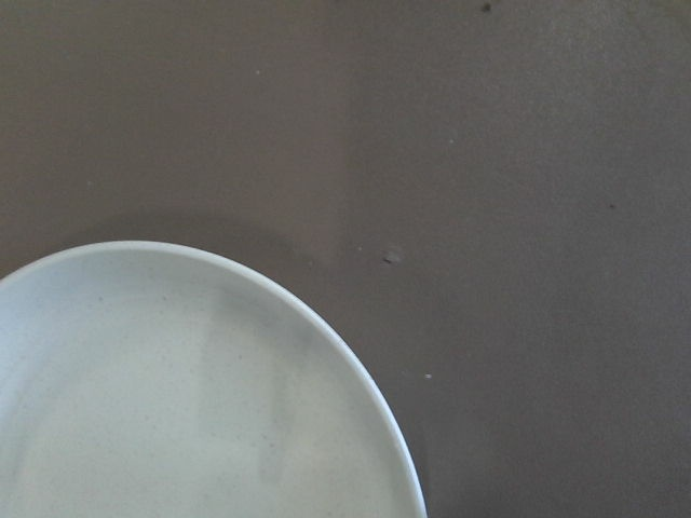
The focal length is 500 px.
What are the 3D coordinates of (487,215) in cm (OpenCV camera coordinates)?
(4.9, -1.5, 17.3)

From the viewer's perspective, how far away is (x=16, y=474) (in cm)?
19.5

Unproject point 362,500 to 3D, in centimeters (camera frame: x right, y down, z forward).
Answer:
(0.5, 8.3, 16.9)

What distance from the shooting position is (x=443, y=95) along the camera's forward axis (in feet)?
0.584

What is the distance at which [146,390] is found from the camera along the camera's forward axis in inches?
7.45

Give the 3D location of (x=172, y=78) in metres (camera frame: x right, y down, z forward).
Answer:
(-0.070, -0.072, 0.199)

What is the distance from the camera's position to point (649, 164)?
163 mm

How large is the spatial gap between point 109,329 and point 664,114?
0.691 ft

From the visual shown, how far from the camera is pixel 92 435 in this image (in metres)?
0.193

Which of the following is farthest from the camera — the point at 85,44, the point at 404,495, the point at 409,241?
the point at 85,44

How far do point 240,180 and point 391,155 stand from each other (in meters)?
0.058

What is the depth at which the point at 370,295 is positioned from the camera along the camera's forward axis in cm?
17.9

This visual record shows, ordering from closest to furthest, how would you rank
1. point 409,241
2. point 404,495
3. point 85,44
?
point 404,495 < point 409,241 < point 85,44

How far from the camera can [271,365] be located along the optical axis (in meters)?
0.179

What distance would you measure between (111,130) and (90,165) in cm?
1.7

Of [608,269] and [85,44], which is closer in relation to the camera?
[608,269]

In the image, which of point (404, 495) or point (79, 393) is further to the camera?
point (79, 393)

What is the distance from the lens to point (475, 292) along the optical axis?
0.172 m

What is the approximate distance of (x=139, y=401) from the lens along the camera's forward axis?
0.190 m

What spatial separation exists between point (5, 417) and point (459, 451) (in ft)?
0.569

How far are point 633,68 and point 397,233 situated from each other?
3.76 inches

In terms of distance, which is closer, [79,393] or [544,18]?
[544,18]

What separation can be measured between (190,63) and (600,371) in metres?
0.188
